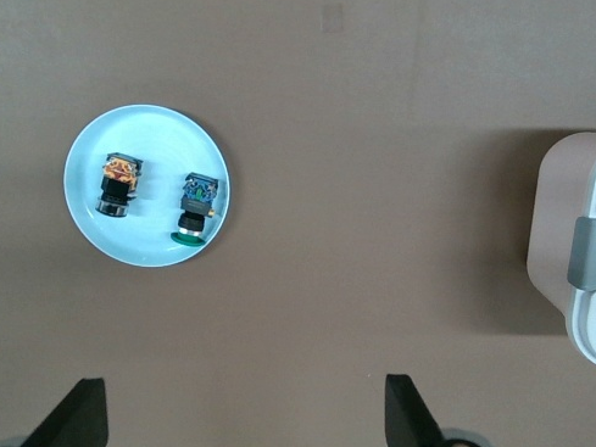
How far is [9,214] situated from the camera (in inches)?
21.33

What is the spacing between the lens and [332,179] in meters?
0.548

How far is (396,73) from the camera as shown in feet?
1.711

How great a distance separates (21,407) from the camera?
0.606 meters

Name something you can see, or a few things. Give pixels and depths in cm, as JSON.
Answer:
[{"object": "orange switch", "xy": [120, 183], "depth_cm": 50.7}]

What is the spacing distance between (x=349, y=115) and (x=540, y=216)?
0.242 metres

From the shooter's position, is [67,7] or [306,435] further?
[306,435]

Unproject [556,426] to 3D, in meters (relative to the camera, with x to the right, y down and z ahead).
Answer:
(0.344, 0.271, 0.647)

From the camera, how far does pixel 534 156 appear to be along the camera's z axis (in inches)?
21.74

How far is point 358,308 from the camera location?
0.591 meters

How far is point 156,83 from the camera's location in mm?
512

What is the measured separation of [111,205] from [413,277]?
1.192ft

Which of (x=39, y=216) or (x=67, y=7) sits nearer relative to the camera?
(x=67, y=7)

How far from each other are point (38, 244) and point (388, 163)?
425 mm

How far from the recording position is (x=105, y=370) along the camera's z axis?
59.8cm

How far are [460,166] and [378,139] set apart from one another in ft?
0.332

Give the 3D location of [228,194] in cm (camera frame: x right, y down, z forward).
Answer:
(-7.8, -3.3, 52.6)

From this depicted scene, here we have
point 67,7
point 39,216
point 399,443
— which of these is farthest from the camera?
point 39,216
